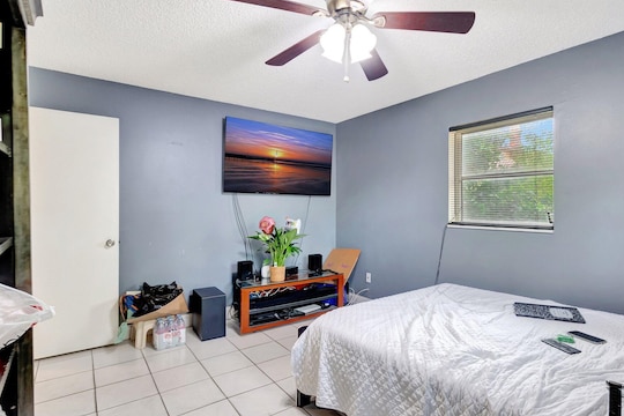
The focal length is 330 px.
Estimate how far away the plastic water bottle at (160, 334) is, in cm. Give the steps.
Edges: (160, 317), (159, 350)
True span ≈ 27.8 cm
Span in pixels = √((160 - 159)² + (350 - 317)²) = 33 px
Distance from the camera = focal length × true span / span in pixels = 330 × 27.8 / 33 = 278.0 cm
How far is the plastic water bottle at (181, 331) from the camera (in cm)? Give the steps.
Edges: (182, 314), (182, 344)
True span ≈ 26.6 cm
Span in pixels = 344 - 314 = 30 px
Distance from the camera = focal length × true span / span in pixels = 330 × 26.6 / 30 = 292.6 cm
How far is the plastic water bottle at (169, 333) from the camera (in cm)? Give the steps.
Edges: (169, 315), (169, 347)
True span ≈ 27.8 cm
Span in pixels = 347 - 315 = 32 px
Distance from the camera = focal length × true span / span in pixels = 330 × 27.8 / 32 = 286.7 cm
